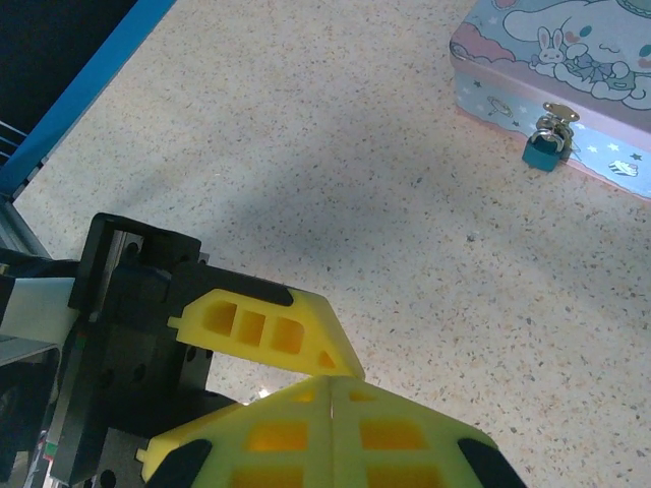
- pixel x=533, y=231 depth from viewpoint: 29.3cm.
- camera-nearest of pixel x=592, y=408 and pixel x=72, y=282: Pixel x=72, y=282.
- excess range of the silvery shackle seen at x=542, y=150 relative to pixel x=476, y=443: 21.9cm.
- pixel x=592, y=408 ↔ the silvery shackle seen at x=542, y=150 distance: 17.6cm.
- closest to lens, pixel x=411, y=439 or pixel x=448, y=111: Pixel x=411, y=439.
